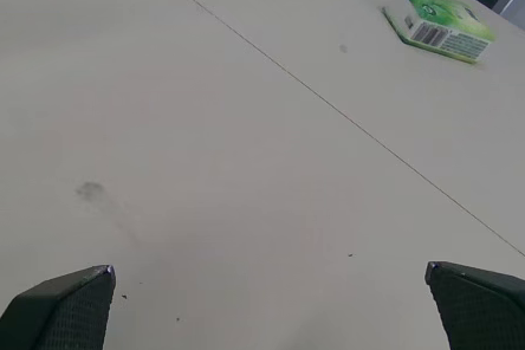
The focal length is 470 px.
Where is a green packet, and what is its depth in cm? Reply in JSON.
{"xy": [430, 20], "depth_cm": 35.4}
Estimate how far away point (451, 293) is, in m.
0.093
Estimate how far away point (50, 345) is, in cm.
6.8
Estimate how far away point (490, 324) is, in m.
0.079
